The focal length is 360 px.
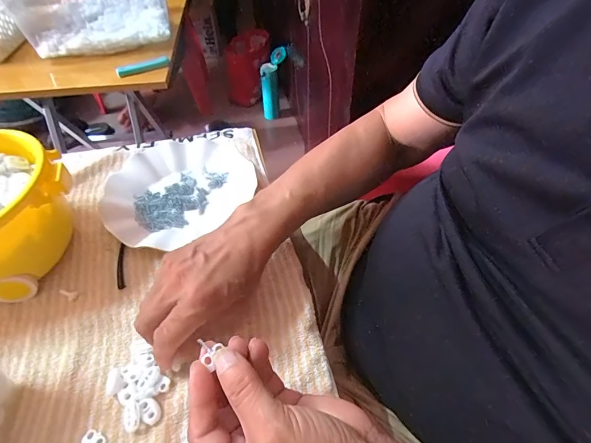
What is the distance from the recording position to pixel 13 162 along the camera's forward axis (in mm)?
382

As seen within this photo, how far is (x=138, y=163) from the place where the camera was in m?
0.47

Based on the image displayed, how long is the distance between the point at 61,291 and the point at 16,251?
0.194 ft

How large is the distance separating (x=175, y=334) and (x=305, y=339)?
0.385 feet

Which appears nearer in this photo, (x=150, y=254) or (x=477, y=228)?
(x=477, y=228)

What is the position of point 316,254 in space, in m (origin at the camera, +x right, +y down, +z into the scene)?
(0.027, 0.043, 0.463)

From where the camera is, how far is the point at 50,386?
0.31 m

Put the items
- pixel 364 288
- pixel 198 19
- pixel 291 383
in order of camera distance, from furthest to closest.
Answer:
pixel 198 19
pixel 364 288
pixel 291 383

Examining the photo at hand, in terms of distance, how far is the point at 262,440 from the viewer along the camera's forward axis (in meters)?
0.20

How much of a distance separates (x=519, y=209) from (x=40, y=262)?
1.394 feet

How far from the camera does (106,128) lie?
1.41 metres

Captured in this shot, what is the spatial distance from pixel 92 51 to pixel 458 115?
72.1 cm

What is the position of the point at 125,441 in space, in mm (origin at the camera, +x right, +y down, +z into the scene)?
(-134, 174, 282)

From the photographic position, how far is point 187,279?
0.940ft

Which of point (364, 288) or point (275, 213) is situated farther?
point (364, 288)

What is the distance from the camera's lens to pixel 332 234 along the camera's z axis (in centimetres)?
47.2

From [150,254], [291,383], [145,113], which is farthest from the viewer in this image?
[145,113]

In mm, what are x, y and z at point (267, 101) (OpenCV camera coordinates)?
(-111, -472, 1402)

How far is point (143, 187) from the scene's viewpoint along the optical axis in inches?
17.96

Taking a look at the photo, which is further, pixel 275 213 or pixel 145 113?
pixel 145 113

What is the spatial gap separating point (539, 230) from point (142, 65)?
2.381 feet

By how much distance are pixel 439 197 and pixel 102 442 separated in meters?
0.33

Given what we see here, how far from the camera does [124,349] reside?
330mm
